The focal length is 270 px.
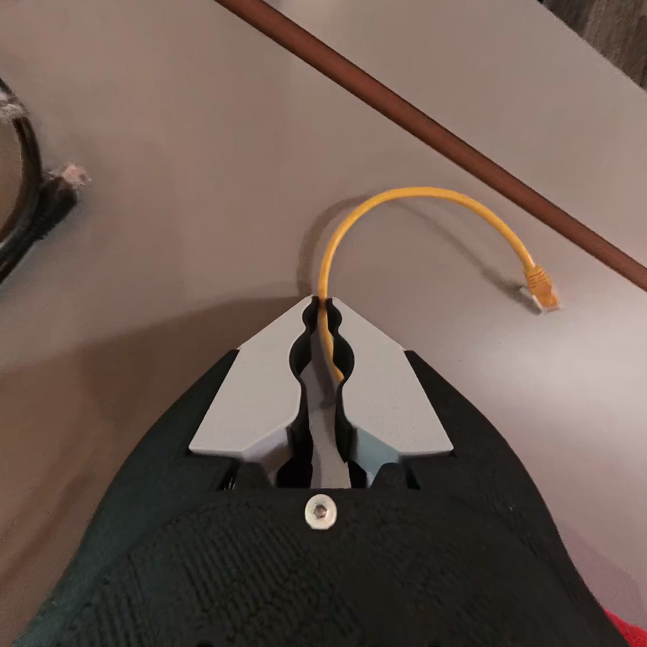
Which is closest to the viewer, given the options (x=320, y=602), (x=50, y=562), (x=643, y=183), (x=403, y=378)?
(x=320, y=602)

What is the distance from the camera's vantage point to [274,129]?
16.3cm

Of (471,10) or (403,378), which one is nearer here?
(403,378)

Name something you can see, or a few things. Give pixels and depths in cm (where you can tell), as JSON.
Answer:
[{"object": "yellow cord", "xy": [327, 266]}, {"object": "desk", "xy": [175, 140], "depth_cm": 15.0}]

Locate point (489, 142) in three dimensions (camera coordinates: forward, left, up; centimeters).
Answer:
(19.9, -12.2, 13.2)

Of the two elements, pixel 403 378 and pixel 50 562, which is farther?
pixel 50 562

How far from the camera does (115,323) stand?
0.135 m

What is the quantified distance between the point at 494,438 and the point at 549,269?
0.638 ft

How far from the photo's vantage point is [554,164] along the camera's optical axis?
8.29 inches

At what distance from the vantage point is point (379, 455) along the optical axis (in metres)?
0.067

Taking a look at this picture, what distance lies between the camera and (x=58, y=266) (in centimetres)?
13.2

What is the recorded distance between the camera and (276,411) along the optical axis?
74 millimetres

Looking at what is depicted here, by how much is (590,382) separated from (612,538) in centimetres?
10.7

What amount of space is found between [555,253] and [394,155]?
0.466 feet

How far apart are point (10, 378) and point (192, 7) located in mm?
223

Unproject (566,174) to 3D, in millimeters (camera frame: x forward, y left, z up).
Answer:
(213, -190, 116)

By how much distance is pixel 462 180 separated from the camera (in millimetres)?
191

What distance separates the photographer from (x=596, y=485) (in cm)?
19.0
